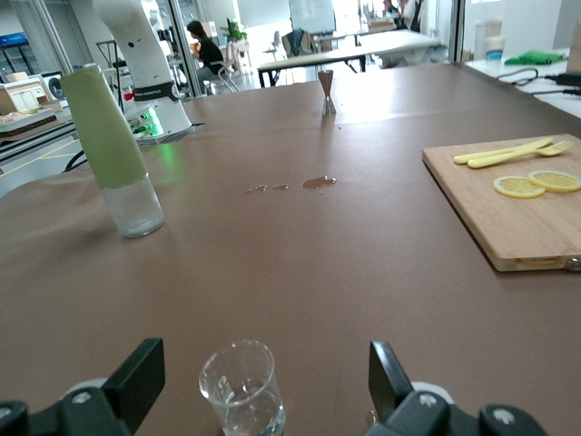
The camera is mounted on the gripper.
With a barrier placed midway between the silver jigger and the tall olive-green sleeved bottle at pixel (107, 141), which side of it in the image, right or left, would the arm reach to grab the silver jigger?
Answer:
Right
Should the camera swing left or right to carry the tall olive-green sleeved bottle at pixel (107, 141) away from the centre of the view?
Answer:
Right
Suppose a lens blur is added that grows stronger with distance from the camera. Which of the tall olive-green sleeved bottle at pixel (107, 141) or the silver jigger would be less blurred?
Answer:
The tall olive-green sleeved bottle
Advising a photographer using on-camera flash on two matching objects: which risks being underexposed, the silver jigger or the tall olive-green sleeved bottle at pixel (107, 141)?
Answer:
The silver jigger
